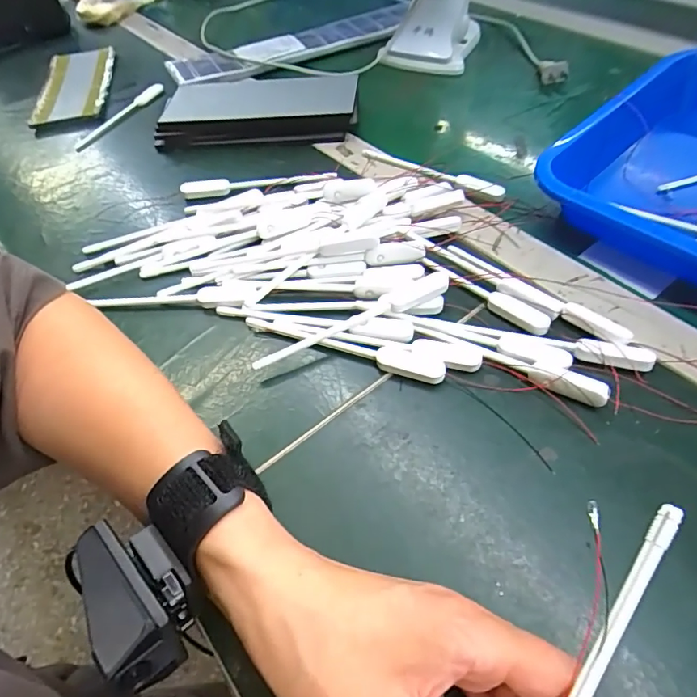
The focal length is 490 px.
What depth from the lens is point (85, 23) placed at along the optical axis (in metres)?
0.768

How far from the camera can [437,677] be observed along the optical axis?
0.166 m

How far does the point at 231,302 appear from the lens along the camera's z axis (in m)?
0.363

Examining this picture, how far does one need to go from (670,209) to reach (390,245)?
0.768ft

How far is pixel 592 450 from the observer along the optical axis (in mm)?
279

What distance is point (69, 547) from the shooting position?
3.312 ft

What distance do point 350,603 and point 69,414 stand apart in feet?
0.545

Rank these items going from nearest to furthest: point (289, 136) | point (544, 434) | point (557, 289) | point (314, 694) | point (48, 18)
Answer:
point (314, 694)
point (544, 434)
point (557, 289)
point (289, 136)
point (48, 18)

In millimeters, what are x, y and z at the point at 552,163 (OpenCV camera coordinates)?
(163, -148, 391)

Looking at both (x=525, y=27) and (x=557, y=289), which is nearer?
(x=557, y=289)

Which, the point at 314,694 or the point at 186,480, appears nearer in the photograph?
the point at 314,694

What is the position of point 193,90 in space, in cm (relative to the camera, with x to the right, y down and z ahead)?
(-17.2, -28.7, 54.2)

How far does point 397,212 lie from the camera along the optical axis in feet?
1.332

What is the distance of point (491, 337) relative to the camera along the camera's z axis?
1.059 ft

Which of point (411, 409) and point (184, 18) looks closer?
point (411, 409)

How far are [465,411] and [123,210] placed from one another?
36.3 centimetres

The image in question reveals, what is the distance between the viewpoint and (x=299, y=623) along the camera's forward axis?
169 mm

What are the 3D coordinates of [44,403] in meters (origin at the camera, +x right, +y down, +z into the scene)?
(-0.153, 0.028, 0.247)

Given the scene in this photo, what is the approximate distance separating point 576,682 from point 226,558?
0.427 ft

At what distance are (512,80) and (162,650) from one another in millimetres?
627

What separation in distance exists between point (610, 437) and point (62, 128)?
0.619 meters

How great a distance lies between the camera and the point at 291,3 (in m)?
0.767

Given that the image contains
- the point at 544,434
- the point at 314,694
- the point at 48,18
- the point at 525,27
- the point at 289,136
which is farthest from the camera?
the point at 48,18
